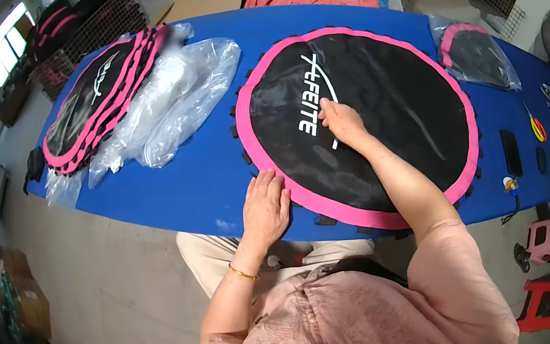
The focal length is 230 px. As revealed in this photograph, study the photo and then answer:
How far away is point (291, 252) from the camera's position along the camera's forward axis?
1055 millimetres

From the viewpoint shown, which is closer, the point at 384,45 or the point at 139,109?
the point at 139,109

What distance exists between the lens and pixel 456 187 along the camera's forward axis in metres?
0.407

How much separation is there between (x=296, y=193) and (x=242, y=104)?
295mm

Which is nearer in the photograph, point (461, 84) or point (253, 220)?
point (253, 220)

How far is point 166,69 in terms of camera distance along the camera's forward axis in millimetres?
580

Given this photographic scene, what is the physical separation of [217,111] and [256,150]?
173mm

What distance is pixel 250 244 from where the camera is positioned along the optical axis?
0.414 metres

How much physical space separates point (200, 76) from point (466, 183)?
789 millimetres

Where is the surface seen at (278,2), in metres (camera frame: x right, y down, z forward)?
(-0.016, -1.211, 1.306)

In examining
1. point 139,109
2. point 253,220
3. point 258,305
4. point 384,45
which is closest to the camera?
point 253,220

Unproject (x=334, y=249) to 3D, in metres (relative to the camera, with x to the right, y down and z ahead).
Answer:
(0.163, 0.222, 0.601)

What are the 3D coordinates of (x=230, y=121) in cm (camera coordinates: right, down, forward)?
(-11.9, -12.9, 58.1)

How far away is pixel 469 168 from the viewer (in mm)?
431

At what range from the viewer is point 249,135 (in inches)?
21.82

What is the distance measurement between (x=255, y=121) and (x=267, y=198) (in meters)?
0.226

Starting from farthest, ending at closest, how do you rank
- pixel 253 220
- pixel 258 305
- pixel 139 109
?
pixel 139 109
pixel 258 305
pixel 253 220

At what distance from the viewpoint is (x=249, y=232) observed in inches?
16.72

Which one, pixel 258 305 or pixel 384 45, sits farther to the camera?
pixel 384 45

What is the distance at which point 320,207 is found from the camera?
1.507 ft

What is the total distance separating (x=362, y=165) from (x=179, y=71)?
57.4 centimetres

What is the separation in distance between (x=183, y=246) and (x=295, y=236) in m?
0.345

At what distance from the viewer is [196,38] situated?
71.7cm
